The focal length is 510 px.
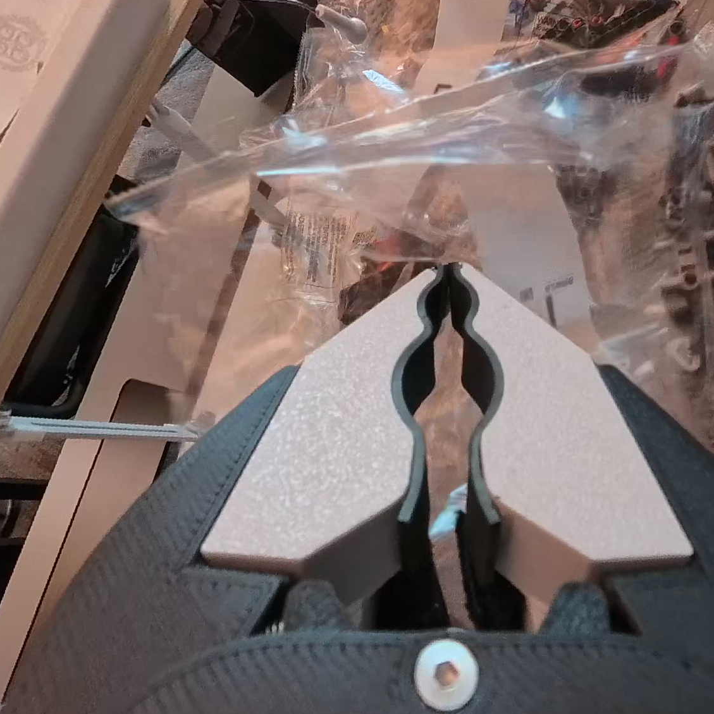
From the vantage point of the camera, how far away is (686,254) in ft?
0.583

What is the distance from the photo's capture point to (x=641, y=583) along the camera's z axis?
0.189 feet

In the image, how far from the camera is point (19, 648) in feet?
1.522

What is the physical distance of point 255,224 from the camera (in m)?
0.426

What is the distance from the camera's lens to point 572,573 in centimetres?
6.1

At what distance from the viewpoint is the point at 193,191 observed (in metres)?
0.487

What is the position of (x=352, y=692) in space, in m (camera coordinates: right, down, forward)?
(0.001, 0.031, 0.051)

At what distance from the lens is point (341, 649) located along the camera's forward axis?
0.179 feet

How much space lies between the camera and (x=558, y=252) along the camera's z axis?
0.190 meters

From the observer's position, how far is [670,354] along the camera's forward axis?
178 mm
